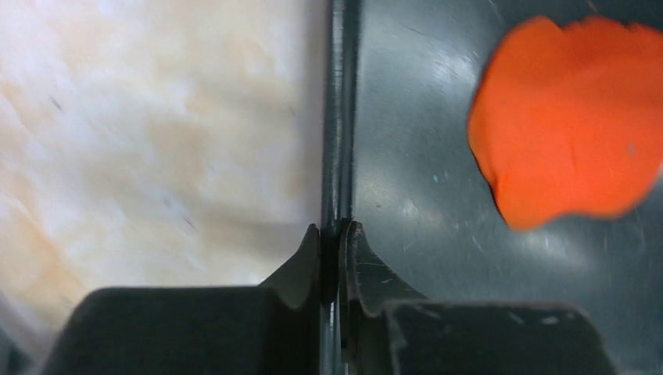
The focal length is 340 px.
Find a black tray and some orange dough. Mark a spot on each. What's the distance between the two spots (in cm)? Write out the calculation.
Black tray: pixel (403, 181), depth ~ 15.3 cm
Orange dough: pixel (564, 129), depth ~ 15.1 cm
Offset across the image ~ 7.6 cm
Depth offset = 15.3 - 15.1 = 0.2 cm
Total distance = sqrt(offset across the image**2 + depth offset**2) = sqrt(7.6**2 + 0.2**2) = 7.6 cm
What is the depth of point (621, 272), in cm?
17.7
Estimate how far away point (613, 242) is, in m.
0.172
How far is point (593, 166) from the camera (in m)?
0.158
